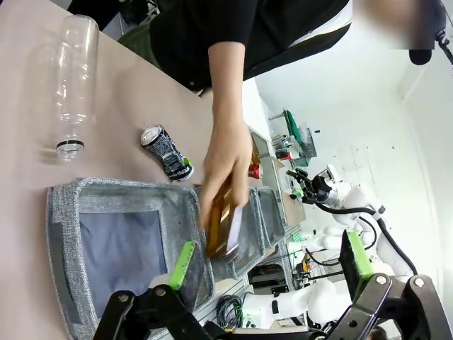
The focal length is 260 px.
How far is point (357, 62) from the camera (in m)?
2.52
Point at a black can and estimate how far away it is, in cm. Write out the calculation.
Position in the image: (167, 151)
Edges: (147, 129), (185, 180)
Size in pixels = √((185 − 147)² + (180 − 129)²) = 64 px
Physical size ≈ 13.8 cm
Distance from the camera = focal length × physical size / size in pixels = 260 × 13.8 / 64 = 56.1 cm
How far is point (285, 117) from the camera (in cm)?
228.2
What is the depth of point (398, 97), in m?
2.90
